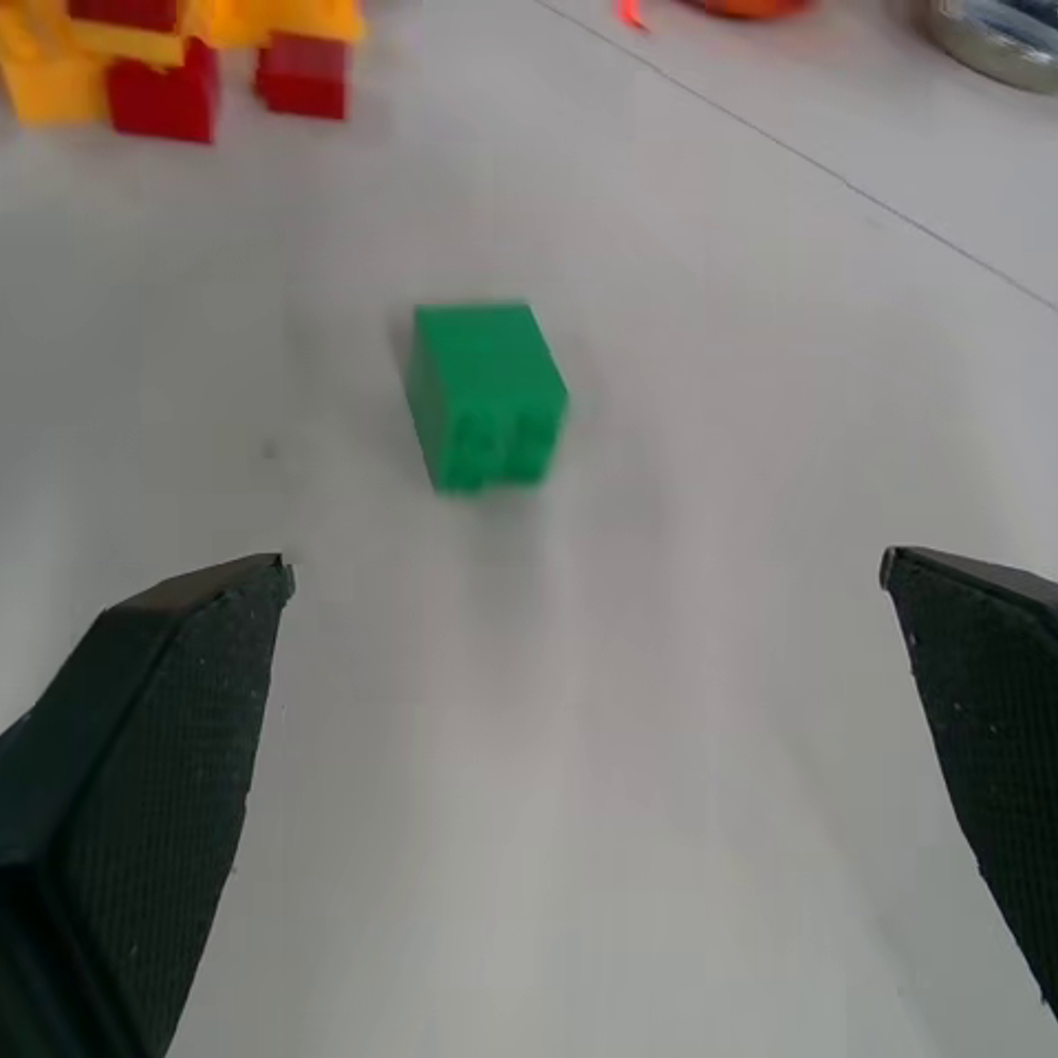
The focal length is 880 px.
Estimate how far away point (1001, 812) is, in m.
0.079
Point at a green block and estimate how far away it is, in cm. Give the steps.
Position in the image: (488, 397)
Endpoints: (481, 305), (493, 483)
Size in the image = √((493 - 481)² + (483 - 305)²) = 178 px
Real size ≈ 4.7 cm
Depth = focal length × real size / size in the image = 880 × 4.7 / 178 = 23.2 cm
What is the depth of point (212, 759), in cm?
7.9
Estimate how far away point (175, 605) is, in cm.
7.7
